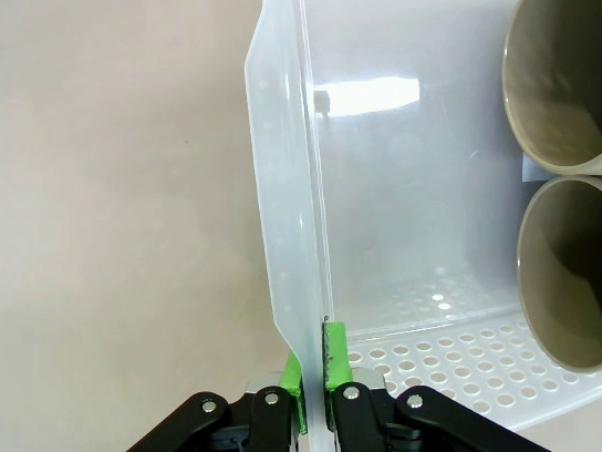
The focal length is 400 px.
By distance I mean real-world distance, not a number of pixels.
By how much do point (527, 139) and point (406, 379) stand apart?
4.67 inches

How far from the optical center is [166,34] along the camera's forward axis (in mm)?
177

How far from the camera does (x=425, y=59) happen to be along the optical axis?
173 millimetres

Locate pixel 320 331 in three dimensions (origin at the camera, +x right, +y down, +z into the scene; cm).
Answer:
(0.6, 3.3, 12.2)

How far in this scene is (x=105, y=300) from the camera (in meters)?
0.22

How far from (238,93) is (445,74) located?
0.330ft

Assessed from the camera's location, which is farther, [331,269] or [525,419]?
[331,269]

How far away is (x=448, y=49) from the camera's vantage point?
0.564 feet

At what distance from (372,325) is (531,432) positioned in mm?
177

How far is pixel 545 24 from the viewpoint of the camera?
13.6 centimetres

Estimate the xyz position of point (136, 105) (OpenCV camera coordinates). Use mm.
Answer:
(-84, -61, 187)

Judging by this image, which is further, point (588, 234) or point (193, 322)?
point (193, 322)

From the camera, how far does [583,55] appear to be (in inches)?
5.55

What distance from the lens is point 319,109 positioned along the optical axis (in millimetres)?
180

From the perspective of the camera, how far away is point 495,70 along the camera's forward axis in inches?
6.92

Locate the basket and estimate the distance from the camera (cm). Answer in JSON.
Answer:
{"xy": [282, 230], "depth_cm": 10.8}

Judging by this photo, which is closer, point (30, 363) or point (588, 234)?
point (588, 234)
